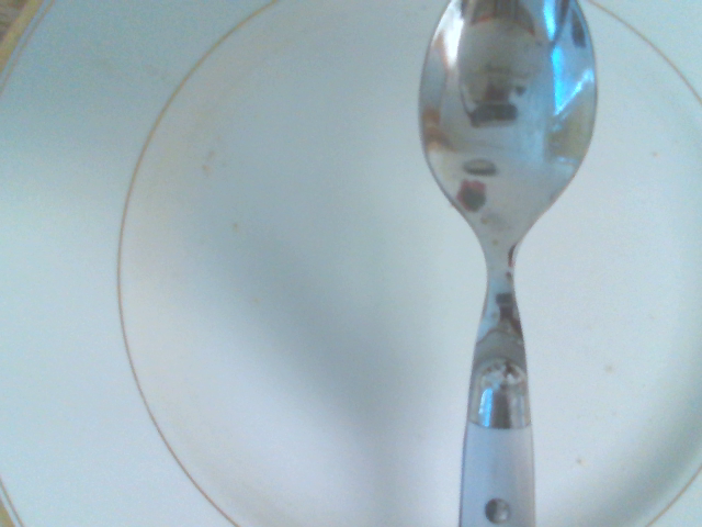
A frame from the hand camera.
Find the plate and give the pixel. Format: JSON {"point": [274, 329]}
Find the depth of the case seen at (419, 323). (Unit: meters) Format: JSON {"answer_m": null}
